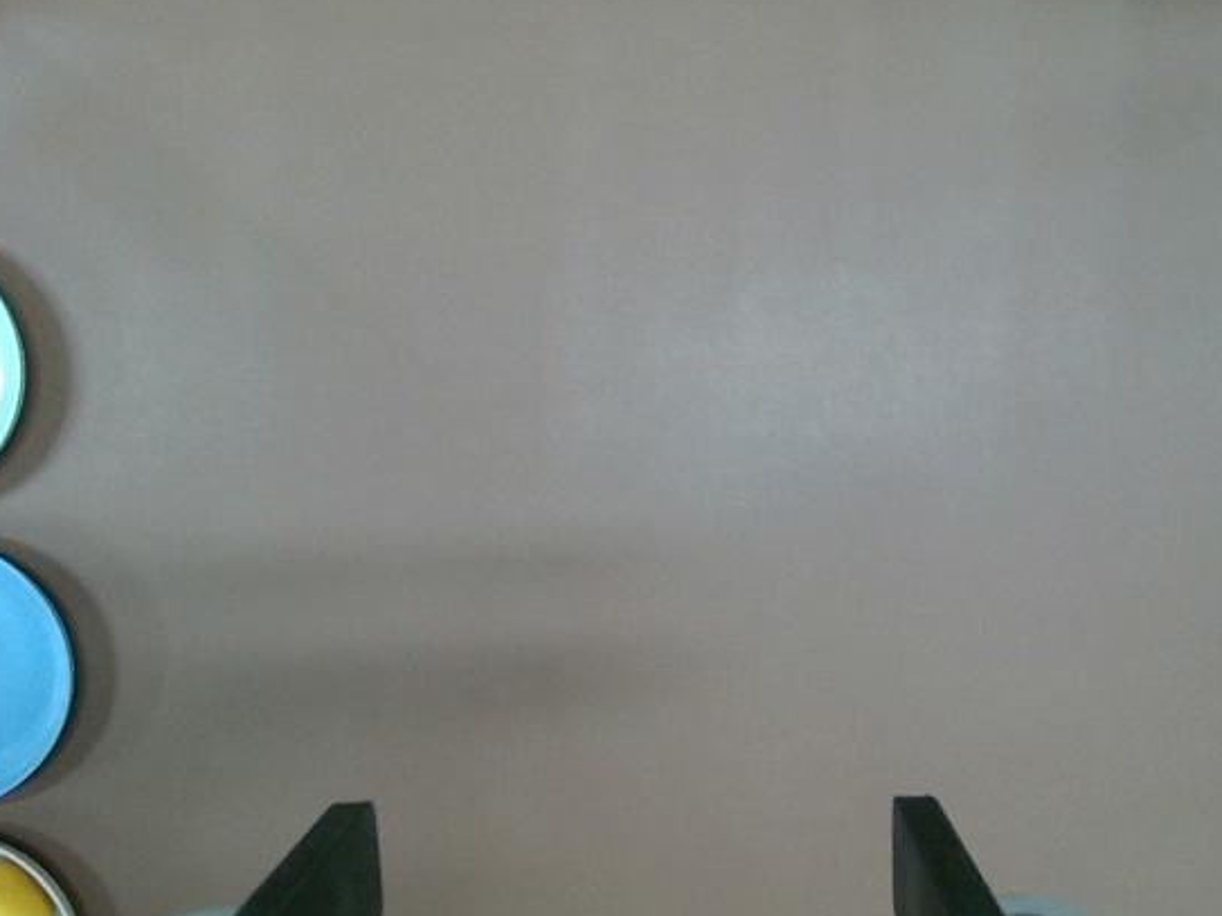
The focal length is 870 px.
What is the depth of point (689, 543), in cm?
63.6
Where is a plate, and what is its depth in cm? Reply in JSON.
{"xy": [23, 671], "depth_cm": 61.9}
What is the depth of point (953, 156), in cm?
62.3
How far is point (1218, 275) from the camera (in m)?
0.632
